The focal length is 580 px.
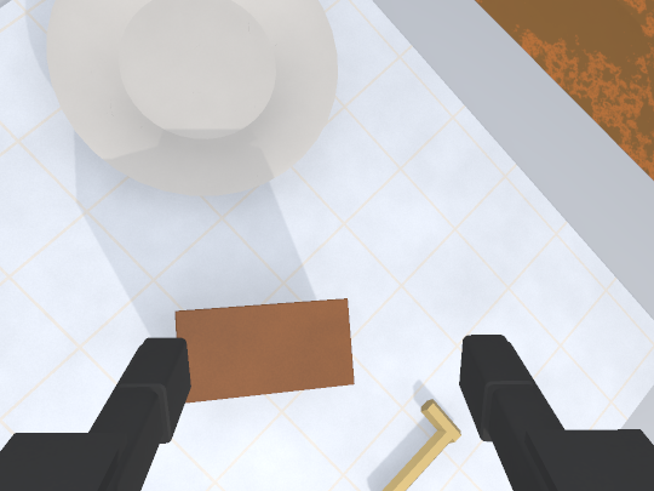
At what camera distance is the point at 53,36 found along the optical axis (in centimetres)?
27.8

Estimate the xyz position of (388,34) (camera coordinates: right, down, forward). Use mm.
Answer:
(35, -122, 339)

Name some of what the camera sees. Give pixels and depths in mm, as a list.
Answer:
- plate (193,69): 303 mm
- hex key (423,455): 307 mm
- block (267,348): 244 mm

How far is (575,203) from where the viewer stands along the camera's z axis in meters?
0.360

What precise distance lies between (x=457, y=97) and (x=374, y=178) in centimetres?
7.3

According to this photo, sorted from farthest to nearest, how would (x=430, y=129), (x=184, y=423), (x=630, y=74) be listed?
(x=630, y=74)
(x=430, y=129)
(x=184, y=423)

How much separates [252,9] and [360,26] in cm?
6.3

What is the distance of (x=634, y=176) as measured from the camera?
37.3 centimetres

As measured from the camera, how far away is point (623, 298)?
35.9 centimetres

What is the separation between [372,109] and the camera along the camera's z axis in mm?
331

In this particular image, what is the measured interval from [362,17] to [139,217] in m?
0.170

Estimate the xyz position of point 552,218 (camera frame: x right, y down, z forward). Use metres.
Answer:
(0.136, -0.016, 0.353)

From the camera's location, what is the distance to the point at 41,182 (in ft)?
0.924

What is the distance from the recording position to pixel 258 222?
30.7 centimetres

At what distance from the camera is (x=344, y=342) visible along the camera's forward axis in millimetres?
253

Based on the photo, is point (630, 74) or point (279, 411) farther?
point (630, 74)

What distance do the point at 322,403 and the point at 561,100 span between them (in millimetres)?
236

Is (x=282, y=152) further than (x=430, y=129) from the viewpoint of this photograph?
No
